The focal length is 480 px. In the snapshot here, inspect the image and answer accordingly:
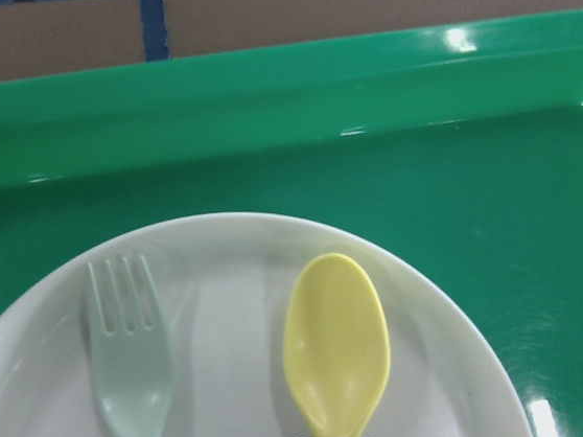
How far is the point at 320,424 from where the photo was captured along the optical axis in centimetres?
14.7

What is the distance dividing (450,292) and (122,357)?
0.12 metres

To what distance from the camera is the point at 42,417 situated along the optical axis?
15.7cm

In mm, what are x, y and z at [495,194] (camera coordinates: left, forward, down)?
(-77, 181, -9)

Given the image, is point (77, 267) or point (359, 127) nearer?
point (77, 267)

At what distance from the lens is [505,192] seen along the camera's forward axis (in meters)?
0.18

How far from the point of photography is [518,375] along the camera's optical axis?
17.4 cm

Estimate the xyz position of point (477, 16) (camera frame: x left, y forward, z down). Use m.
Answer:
(-0.075, 0.193, -0.082)

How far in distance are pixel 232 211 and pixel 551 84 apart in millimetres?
125

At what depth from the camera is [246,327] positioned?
6.51 inches

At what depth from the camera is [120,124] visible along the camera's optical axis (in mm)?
151

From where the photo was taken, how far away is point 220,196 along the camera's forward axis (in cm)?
17.6

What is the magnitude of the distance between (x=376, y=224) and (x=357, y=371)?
54 millimetres

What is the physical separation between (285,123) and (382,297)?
6.8cm

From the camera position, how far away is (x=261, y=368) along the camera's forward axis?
0.16 meters

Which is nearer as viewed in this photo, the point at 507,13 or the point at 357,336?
the point at 357,336

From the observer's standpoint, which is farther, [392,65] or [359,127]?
[359,127]
